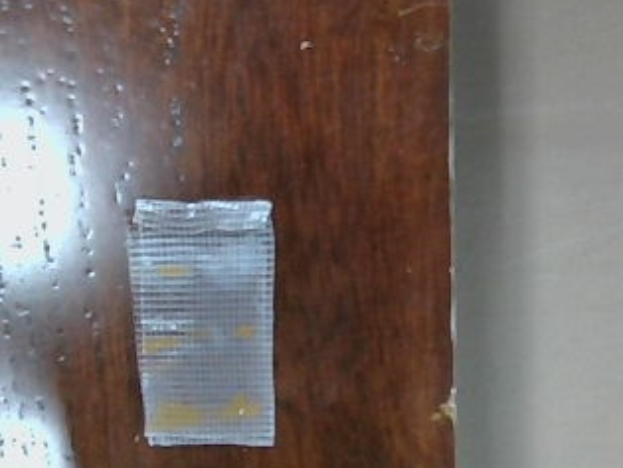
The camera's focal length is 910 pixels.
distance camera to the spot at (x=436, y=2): 182 millimeters
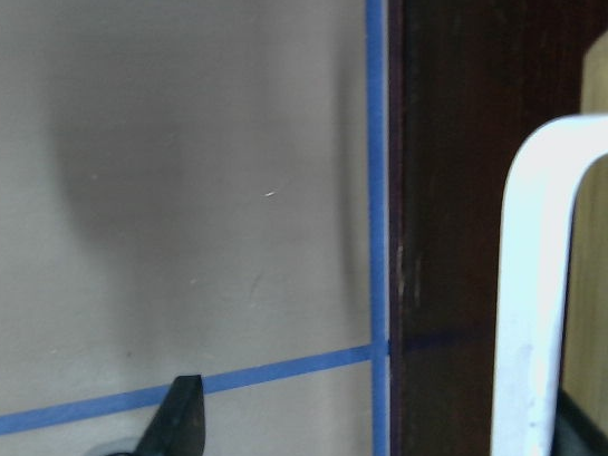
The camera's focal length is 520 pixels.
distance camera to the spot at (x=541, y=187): 132 millimeters
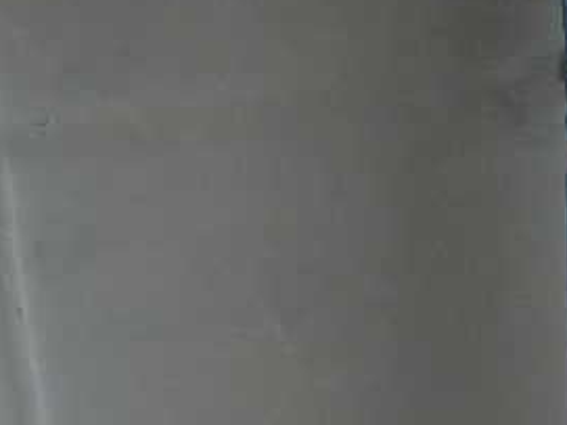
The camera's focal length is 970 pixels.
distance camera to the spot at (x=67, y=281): 400 millimeters
